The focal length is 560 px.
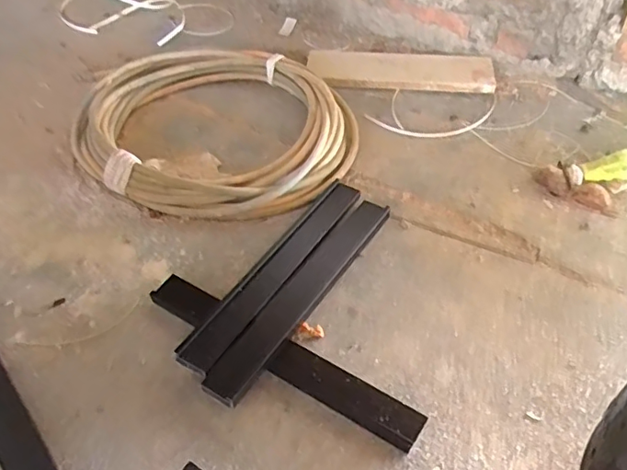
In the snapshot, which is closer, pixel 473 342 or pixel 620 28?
pixel 473 342

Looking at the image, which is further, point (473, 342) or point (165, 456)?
point (473, 342)

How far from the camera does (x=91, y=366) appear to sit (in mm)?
668

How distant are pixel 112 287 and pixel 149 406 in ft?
0.637

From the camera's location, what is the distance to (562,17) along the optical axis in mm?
1015

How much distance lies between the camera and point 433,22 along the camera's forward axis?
1.112 m

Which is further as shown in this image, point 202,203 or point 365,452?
point 202,203

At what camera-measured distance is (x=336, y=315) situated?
0.729 m

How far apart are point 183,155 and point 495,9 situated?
629 millimetres

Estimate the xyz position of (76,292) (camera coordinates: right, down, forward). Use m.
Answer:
(-0.318, 0.078, 0.746)

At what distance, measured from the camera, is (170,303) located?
712mm

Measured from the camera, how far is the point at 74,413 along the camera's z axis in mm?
627

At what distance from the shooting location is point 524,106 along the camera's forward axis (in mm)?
1021

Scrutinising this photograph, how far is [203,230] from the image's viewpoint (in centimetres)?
81.4

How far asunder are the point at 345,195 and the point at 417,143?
0.589ft

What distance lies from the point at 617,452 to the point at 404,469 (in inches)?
10.99

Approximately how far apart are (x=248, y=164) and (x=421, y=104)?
33.8cm

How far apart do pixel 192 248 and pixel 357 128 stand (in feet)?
1.138

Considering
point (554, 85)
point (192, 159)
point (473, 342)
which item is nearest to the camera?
point (473, 342)

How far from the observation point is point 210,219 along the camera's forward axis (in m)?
0.821

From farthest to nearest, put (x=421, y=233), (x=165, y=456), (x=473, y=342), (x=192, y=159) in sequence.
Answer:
(x=192, y=159) > (x=421, y=233) > (x=473, y=342) > (x=165, y=456)

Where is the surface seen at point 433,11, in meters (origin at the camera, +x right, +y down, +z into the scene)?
(0.229, -0.427, 1.101)

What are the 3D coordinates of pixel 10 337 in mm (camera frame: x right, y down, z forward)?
(-376, 127, 684)
